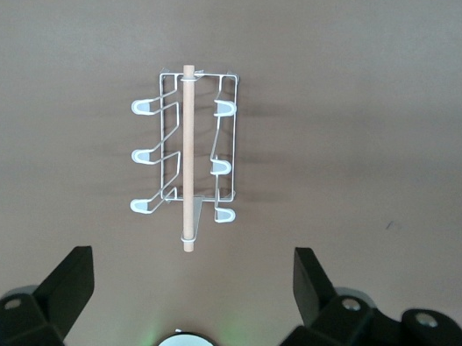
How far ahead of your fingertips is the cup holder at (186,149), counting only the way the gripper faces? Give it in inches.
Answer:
about 10.6 in
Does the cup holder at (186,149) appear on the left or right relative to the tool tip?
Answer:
left
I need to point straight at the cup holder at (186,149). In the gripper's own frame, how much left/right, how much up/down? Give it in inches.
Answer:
left 1.0 in; up 1.0 in
